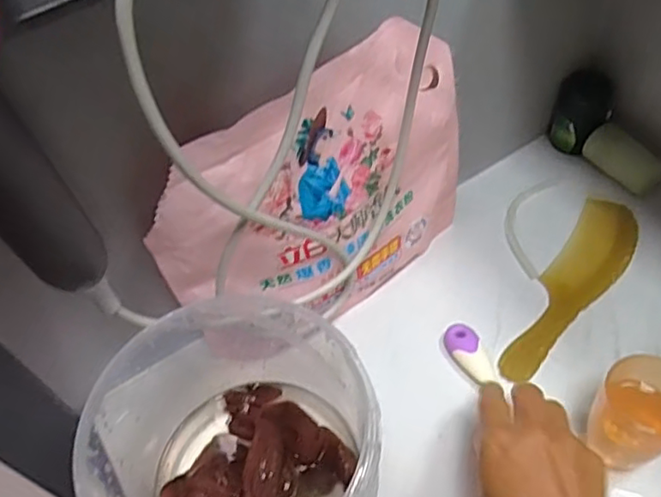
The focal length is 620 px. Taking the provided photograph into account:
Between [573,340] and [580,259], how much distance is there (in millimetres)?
80

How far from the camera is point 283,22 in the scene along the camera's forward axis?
14.24 inches

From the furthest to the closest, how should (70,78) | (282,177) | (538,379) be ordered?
(538,379) > (282,177) > (70,78)

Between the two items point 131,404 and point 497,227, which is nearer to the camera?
point 131,404

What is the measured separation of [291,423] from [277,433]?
12 millimetres

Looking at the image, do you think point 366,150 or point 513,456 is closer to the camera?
point 513,456

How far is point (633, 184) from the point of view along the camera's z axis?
1.862 feet

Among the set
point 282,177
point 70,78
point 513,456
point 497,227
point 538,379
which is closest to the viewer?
point 70,78

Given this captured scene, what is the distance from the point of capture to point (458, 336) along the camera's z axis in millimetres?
492

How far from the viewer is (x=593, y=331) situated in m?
0.50

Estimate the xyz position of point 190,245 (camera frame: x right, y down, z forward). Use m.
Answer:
(-0.086, -0.002, 0.382)

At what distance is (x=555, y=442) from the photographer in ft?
1.13

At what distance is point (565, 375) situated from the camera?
47.6cm

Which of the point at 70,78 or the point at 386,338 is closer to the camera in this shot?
the point at 70,78

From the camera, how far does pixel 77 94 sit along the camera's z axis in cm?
30.9

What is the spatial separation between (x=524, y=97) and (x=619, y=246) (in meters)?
0.16

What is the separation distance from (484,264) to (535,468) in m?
0.24

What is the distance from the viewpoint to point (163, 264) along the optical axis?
39.8 cm

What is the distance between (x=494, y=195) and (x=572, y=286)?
116 millimetres

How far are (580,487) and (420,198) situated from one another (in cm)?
24.7

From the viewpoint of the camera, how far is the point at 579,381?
1.554 ft

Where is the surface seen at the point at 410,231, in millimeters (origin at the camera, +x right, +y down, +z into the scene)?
(65, -14, 509)

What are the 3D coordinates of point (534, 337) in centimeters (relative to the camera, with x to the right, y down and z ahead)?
(16.4, 7.2, 49.9)
